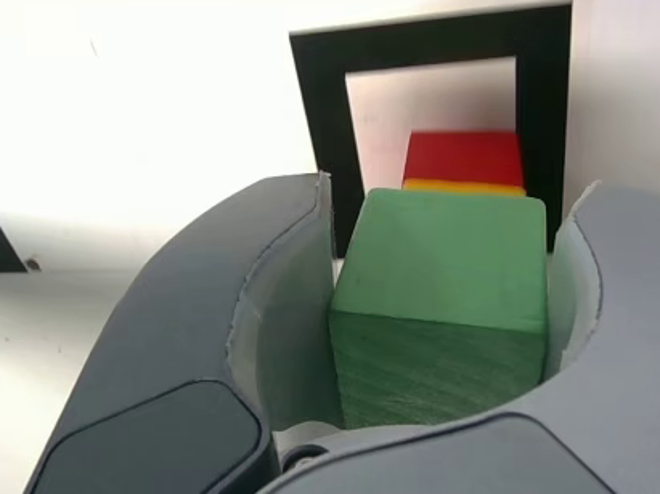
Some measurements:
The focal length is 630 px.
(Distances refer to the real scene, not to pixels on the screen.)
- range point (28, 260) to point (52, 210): 42 millimeters
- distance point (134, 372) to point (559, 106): 196 millimeters
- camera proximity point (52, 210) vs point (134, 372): Point (134, 372)
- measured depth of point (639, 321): 72 millimeters
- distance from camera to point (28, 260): 326 millimeters
